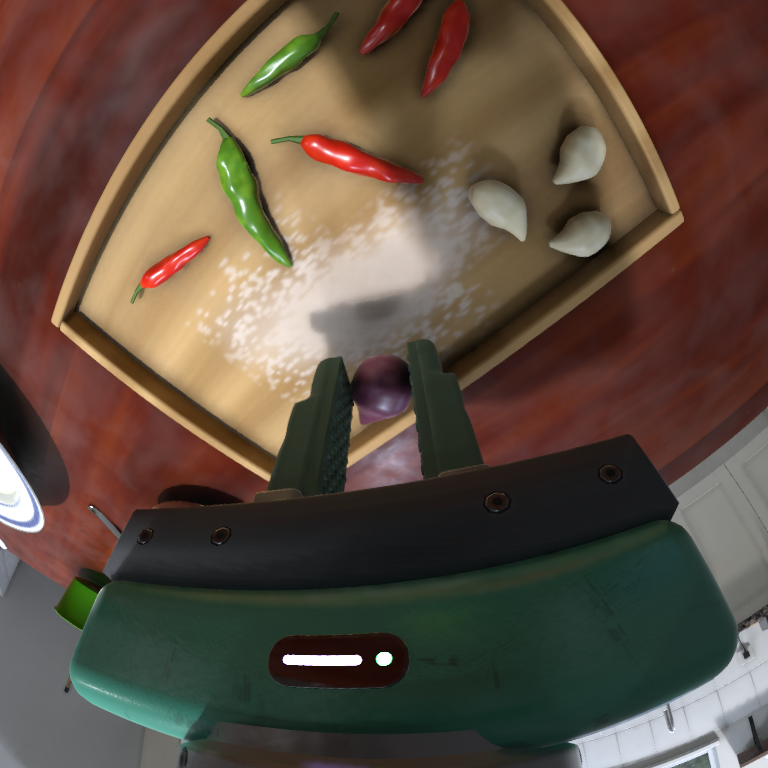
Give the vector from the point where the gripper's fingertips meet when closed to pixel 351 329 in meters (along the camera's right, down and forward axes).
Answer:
(-0.013, -0.019, 0.016)

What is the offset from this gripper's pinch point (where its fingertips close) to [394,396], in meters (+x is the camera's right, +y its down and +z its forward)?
(0.006, 0.010, -0.012)

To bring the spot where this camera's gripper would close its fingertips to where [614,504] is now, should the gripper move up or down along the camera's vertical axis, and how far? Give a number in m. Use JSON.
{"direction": "down", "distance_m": 0.025}

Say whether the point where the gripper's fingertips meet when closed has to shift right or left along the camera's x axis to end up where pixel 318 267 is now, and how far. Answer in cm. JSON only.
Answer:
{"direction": "left", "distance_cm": 2.6}

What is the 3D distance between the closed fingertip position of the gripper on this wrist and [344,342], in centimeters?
2.9

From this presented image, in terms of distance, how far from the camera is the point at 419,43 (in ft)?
0.32

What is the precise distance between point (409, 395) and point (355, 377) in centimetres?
2.2

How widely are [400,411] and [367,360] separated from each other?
2.4cm

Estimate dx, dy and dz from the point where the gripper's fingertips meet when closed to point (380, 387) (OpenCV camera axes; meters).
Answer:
(0.001, 0.007, -0.014)

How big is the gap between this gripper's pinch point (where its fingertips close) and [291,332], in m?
0.05

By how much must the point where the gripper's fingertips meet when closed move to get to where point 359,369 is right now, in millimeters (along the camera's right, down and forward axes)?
(-8, 0, -8)

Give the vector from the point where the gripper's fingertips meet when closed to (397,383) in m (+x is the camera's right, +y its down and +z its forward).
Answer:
(0.007, 0.006, -0.013)

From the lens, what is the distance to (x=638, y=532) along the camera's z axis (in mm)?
44

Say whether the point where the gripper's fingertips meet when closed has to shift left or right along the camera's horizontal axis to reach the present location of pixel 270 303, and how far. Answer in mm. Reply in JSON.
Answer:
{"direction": "left", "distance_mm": 49}

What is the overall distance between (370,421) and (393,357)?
3.0cm

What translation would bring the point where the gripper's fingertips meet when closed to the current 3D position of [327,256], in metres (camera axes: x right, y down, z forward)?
(-0.021, -0.047, -0.004)

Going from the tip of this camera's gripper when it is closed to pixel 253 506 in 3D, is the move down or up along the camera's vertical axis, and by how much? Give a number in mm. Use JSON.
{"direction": "down", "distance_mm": 30}

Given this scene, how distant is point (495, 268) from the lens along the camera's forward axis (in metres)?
0.15

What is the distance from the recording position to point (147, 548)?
62mm

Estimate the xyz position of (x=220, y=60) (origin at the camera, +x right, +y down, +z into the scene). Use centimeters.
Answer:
(-6.0, -11.8, 9.2)
